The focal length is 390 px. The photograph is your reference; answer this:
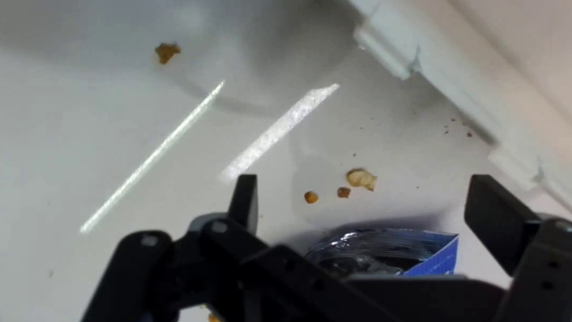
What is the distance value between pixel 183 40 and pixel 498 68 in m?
0.167

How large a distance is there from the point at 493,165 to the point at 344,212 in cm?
9.3

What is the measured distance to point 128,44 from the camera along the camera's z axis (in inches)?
7.93

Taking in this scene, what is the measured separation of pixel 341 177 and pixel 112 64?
14.2 centimetres

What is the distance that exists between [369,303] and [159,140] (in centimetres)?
17.7

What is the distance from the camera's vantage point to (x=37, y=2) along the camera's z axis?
19.2 cm

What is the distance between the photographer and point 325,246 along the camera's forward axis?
0.826ft

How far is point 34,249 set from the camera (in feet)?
0.851

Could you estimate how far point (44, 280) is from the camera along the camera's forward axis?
27.1 centimetres

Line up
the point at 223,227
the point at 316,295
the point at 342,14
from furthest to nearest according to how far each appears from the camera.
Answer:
the point at 342,14, the point at 223,227, the point at 316,295

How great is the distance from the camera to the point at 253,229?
14.4 centimetres

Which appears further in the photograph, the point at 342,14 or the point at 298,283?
the point at 342,14

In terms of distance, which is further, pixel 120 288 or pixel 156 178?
pixel 156 178

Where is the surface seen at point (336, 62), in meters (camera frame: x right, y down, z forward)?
(0.027, -0.052, 0.206)

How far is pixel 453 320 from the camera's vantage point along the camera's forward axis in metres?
0.084

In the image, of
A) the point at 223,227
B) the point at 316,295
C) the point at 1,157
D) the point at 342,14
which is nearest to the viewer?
the point at 316,295

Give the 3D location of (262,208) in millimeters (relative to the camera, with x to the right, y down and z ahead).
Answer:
(-15, 30, 246)

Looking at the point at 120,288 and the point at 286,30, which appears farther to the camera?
the point at 286,30

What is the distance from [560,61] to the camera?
206 mm

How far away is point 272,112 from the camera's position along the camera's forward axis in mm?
218

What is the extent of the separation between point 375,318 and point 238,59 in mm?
161

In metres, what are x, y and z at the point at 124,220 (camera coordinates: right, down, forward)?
(-0.103, 0.038, 0.250)

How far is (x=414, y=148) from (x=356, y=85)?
0.174 feet
